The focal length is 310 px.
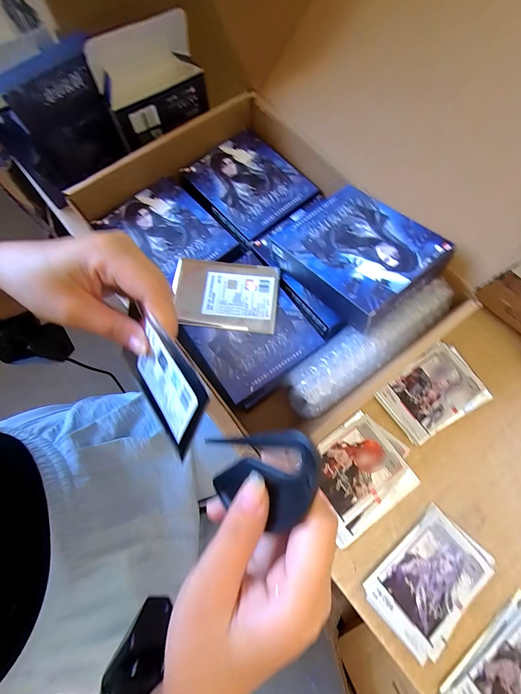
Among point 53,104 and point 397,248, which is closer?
point 397,248

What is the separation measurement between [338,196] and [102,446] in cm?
42.5

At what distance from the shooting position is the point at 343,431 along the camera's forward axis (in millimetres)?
318

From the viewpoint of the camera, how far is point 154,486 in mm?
450

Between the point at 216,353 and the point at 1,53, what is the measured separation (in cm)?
34.4

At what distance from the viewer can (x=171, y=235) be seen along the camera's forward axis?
0.323 meters

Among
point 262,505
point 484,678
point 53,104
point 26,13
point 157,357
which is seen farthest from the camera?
point 26,13

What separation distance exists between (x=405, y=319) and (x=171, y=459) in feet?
1.240

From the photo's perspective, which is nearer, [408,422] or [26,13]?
[408,422]

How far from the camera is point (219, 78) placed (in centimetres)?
36.9

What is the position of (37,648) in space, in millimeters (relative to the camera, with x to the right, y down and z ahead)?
(-234, 317, 324)

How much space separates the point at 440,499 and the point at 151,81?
0.543 m

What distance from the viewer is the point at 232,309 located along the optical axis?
29.4 cm

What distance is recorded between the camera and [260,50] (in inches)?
15.36

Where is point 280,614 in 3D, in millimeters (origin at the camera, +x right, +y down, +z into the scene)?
(8, 107, 124)

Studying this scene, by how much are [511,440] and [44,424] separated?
575 millimetres

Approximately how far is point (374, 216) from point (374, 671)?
67.8cm

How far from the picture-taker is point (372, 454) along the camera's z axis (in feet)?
1.021

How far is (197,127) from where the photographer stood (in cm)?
32.4

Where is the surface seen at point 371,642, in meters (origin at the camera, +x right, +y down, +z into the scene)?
(0.183, 0.489, 0.511)

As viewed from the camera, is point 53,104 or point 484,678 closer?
point 484,678

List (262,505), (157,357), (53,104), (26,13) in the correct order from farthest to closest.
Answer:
(26,13), (53,104), (157,357), (262,505)

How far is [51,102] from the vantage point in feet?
0.978
